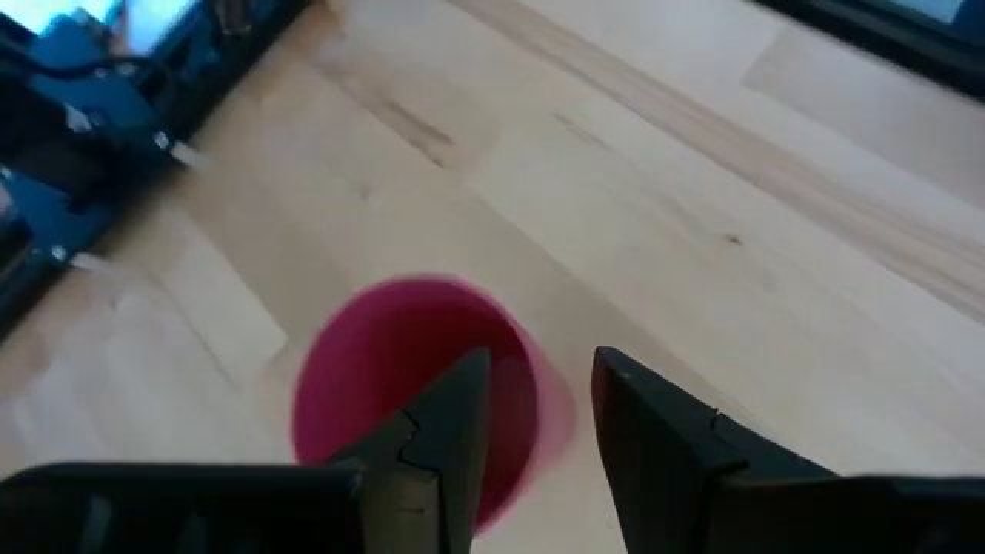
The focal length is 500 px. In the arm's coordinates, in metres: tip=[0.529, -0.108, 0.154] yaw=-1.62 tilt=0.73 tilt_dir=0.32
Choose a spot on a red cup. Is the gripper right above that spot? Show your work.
Red cup: pixel (419, 320)
Spot straight below the gripper: (615, 413)
Gap right in the picture ≈ -0.053 m
Gap up in the picture ≈ 0.025 m
Picture right, in the arm's axes = (cos(yaw), sin(yaw)) = (cos(-1.62), sin(-1.62)) = (-0.049, -0.999)
Picture up, in the arm's axes = (-sin(yaw), cos(yaw)) = (0.999, -0.049)
Move = gap right × picture right + gap up × picture up = -0.053 × (-0.049, -0.999) + 0.025 × (0.999, -0.049) = (0.028, 0.052) m
Goal = tip + move = (0.529, -0.108) + (0.028, 0.052) = (0.557, -0.056) m
Distance to move = √(0.028² + 0.052²) = 0.059 m
Lined up (within 0.02 m)? 0.059 ≥ 0.02, so no
